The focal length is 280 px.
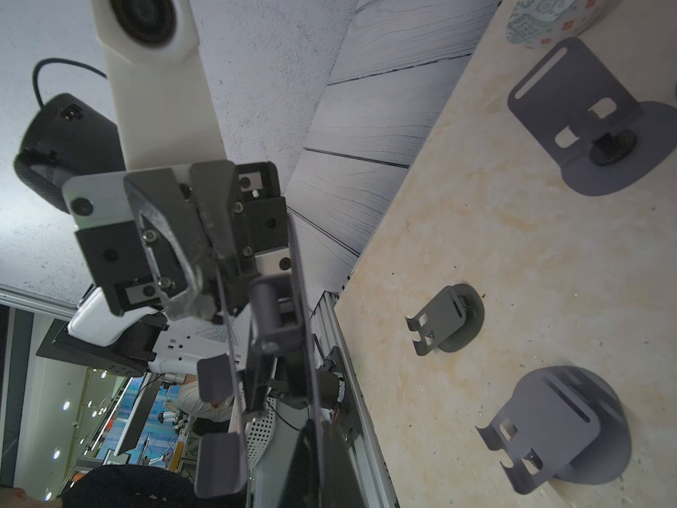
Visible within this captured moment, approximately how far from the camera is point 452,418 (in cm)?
31.3

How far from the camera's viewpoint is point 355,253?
2.471 feet

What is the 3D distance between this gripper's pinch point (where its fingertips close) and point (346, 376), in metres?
0.456

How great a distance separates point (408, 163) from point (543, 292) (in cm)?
47.3

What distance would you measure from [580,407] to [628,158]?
7.86 inches

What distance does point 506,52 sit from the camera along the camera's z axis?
0.442 metres

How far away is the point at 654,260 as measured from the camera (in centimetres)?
22.3

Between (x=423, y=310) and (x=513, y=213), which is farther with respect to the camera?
(x=423, y=310)

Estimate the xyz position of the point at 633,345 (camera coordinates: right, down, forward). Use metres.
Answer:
(0.213, 0.062, 0.215)

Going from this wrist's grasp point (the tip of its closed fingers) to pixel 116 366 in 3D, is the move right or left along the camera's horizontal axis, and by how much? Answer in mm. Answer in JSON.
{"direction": "left", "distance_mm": 337}

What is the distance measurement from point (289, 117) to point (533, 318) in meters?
0.555

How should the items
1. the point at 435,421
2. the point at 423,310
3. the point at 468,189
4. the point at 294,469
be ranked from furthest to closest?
the point at 468,189
the point at 423,310
the point at 435,421
the point at 294,469

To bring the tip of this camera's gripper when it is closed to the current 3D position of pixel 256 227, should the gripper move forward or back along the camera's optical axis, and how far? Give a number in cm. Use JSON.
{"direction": "forward", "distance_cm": 5.8}

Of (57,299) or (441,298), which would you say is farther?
(57,299)

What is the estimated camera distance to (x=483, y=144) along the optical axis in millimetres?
420

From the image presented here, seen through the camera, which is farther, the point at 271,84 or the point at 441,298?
the point at 271,84

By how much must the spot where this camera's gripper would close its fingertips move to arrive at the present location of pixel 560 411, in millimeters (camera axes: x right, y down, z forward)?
(174, 57, 129)

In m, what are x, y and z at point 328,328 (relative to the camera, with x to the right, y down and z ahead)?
(-0.025, 0.164, 0.657)

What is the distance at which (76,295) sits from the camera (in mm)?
653

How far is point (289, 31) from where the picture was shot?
567 mm

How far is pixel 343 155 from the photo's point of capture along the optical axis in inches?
26.15

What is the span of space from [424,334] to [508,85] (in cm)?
33.9

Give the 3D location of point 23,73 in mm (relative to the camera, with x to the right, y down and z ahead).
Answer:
(-579, -308, 509)

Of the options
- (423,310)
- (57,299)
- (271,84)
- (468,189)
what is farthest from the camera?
(57,299)

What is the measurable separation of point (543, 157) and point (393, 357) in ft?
0.987

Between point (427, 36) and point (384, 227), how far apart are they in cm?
37.1

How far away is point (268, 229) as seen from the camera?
152 millimetres
